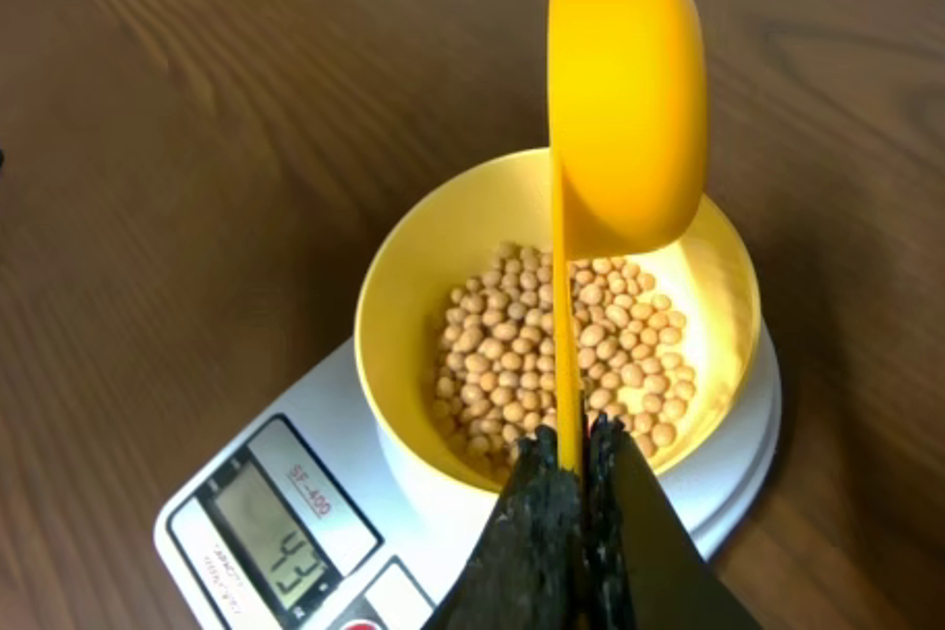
Is the display at (264, 525) more than 0.03m in width?
(1) No (2) Yes
(1)
Depth reading at the bowl at (490, 208)?
(1) 0.06m (2) 0.47m (3) 0.24m (4) 0.12m
(3)
Please give distance of the scale at (305, 539) from the display at (264, 525). A rough figure will do.
0.02m.
